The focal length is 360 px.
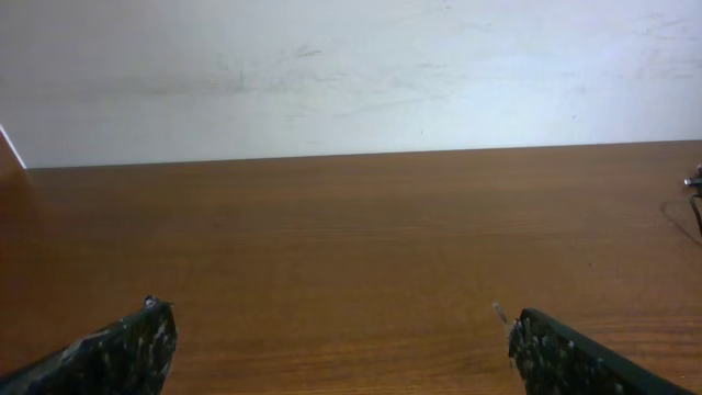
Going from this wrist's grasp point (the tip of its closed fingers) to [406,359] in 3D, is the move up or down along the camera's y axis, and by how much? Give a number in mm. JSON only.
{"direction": "down", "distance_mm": 91}

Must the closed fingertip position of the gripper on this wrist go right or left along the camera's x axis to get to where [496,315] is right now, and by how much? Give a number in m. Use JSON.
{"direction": "right", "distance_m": 0.127}

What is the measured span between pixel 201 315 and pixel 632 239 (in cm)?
45.9

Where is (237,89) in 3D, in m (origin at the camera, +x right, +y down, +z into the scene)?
(-0.183, -0.174, 0.569)

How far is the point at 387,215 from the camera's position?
0.453 metres

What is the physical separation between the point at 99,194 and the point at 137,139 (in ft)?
0.403

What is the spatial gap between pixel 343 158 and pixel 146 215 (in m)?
0.310

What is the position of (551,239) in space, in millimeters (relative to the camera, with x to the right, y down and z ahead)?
(225, 47, 400)

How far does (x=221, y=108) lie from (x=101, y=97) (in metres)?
0.190

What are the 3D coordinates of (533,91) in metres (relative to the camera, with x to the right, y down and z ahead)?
(0.300, -0.176, 0.583)

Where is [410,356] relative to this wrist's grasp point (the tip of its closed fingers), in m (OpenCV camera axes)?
(0.047, 0.090, 0.182)

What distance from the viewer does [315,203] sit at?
483 millimetres

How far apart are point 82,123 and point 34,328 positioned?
1.320 feet

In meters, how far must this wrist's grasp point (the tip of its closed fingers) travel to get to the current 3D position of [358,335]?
0.217

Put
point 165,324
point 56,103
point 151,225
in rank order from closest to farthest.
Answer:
point 165,324 < point 151,225 < point 56,103

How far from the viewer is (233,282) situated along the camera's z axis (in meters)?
0.355

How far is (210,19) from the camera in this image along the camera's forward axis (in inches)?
20.42

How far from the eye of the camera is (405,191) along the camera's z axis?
506mm

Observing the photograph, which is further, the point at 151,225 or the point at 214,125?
the point at 214,125

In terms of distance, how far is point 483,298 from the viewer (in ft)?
1.071

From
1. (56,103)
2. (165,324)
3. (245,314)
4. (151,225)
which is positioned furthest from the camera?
(56,103)

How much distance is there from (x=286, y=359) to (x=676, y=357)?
29.9 cm

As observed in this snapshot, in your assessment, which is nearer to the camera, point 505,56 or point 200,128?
point 505,56

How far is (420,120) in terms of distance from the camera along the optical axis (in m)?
0.602

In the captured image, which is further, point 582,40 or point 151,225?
point 582,40

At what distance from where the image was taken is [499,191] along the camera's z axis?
499 millimetres

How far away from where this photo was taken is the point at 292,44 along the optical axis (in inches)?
21.19
